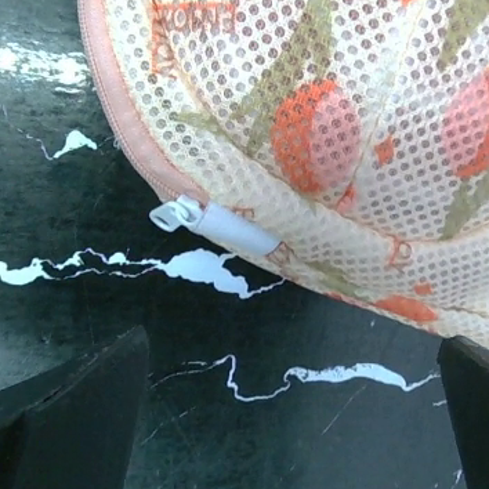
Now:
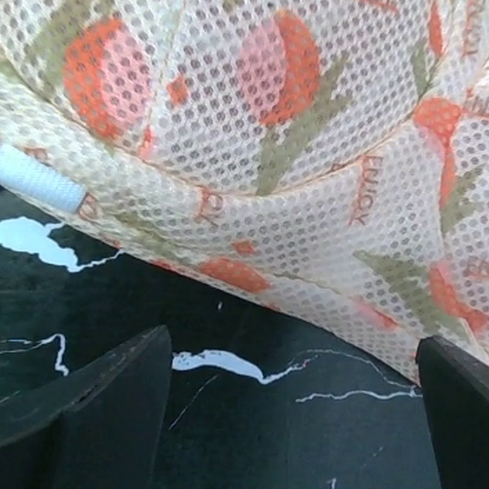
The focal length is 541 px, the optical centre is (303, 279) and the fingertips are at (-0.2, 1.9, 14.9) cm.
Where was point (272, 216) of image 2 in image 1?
[454, 261]
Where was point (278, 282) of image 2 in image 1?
[445, 315]
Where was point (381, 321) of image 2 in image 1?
out of view
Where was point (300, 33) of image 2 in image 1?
out of view
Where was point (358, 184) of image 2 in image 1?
out of view
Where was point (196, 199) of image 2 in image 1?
[388, 249]
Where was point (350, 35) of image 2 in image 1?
out of view
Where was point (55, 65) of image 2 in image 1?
[263, 124]
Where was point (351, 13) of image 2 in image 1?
out of view
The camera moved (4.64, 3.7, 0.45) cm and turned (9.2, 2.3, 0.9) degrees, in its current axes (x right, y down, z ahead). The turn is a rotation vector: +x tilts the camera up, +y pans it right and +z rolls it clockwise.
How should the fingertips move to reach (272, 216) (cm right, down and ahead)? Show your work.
In image 1: (454, 261)
Lens distortion: small
Corrected for the turn = (454, 261) rotated by (-9.2, -2.3, -0.9) degrees = (432, 346)
Parallax in x = 432 - 272 = 160 px
Pixels from centre = 432 - 303 = 129 px
Depth = (focal length * move right - pixels from centre * move ahead) / parallax = (541 * 4.64 - 129 * 0.45) / 160 = (2510.24 - 58.05) / 160 = 2452.19 / 160 = 15.3 cm
Right of the camera = (x - centre x) * depth / focal length = (272 - 303) * 15.3 / 541 = -0.9 cm
Down from the camera = (y - centre y) * depth / focal length = (216 - 279) * 15.3 / 541 = -1.8 cm
From the fingertips = (right, down, depth) - fingertips = (-0.9, -1.8, 15.3) - (-0.2, 1.9, 14.9) = (-0.7, -3.7, 0.4) cm
Would closing now pinch that exact spot? no
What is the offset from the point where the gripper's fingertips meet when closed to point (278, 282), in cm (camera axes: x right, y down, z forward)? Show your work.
In image 1: (445, 315)
Lens distortion: small
Corrected for the turn = (445, 315) rotated by (-9.2, -2.3, -0.9) degrees = (426, 401)
Parallax in x = 426 - 278 = 148 px
Pixels from centre = 426 - 303 = 123 px
Depth = (focal length * move right - pixels from centre * move ahead) / parallax = (541 * 4.64 - 123 * 0.45) / 148 = (2510.24 - 55.35) / 148 = 2454.89 / 148 = 16.6 cm
Right of the camera = (x - centre x) * depth / focal length = (278 - 303) * 16.6 / 541 = -0.8 cm
Down from the camera = (y - centre y) * depth / focal length = (282 - 279) * 16.6 / 541 = 0.1 cm
From the fingertips = (right, down, depth) - fingertips = (-0.8, 0.1, 16.6) - (-0.2, 1.9, 14.9) = (-0.6, -1.8, 1.7) cm
Would closing now pinch that exact spot? no
